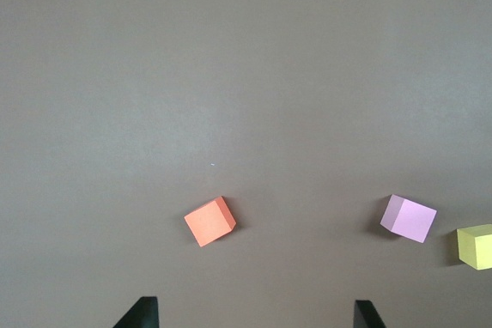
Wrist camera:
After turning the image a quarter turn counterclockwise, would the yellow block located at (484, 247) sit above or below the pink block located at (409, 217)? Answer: Above
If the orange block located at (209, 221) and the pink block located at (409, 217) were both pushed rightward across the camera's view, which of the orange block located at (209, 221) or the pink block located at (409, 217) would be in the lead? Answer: The pink block
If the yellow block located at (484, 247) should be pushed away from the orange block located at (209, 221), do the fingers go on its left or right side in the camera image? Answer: Left
